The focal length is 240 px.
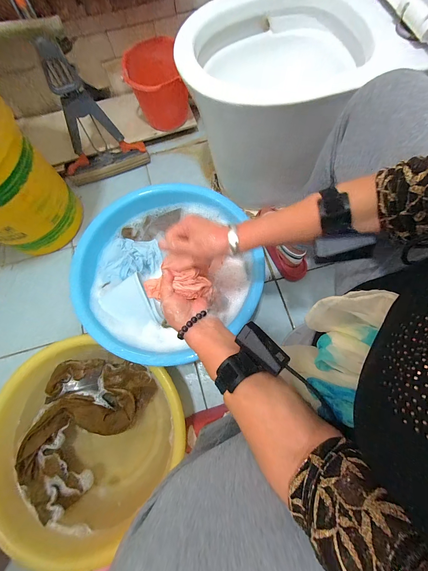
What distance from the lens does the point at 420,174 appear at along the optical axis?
9.65 inches

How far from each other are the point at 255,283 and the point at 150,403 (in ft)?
1.362

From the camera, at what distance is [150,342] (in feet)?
1.794

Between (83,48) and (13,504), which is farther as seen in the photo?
(83,48)

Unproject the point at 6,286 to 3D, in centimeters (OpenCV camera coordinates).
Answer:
(-66.1, 0.2, 75.7)

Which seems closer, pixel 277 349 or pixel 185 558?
pixel 185 558

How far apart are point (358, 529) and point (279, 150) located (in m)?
0.616

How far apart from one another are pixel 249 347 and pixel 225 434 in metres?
0.238

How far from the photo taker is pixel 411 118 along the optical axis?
0.310 meters

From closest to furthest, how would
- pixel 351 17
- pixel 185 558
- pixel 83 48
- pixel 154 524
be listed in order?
1. pixel 185 558
2. pixel 154 524
3. pixel 351 17
4. pixel 83 48

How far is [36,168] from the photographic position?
0.605 m

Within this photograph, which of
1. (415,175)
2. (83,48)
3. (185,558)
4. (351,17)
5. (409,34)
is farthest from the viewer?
(83,48)

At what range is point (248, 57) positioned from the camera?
1.977ft

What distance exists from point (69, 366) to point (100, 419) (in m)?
0.155

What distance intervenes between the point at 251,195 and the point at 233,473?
0.661m

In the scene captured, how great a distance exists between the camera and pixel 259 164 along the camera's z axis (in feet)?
1.957

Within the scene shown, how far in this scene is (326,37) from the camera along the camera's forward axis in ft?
1.864

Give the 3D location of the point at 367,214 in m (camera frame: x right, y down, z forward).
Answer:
(0.197, -0.091, 0.307)

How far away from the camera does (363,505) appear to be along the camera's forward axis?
0.551ft

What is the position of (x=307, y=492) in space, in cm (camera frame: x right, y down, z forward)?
(8.2, 18.1, 20.8)

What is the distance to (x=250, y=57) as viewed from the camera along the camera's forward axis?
0.602 m

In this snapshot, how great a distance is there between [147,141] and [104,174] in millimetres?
194

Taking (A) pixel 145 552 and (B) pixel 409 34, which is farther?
(B) pixel 409 34
